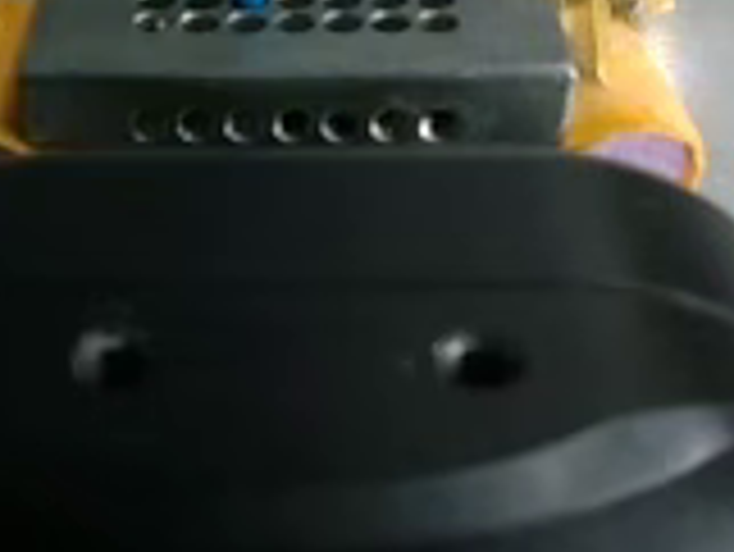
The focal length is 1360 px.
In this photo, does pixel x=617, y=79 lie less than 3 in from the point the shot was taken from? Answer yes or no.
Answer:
No.
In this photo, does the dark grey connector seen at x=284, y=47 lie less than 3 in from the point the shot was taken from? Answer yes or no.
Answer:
No.
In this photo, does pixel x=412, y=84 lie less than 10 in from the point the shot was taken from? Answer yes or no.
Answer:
Yes.
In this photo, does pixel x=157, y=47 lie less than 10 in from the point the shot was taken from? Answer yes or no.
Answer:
Yes.
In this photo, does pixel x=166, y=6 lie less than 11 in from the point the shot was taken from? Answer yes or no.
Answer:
Yes.
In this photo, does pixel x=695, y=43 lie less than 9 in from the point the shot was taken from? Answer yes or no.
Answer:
No.
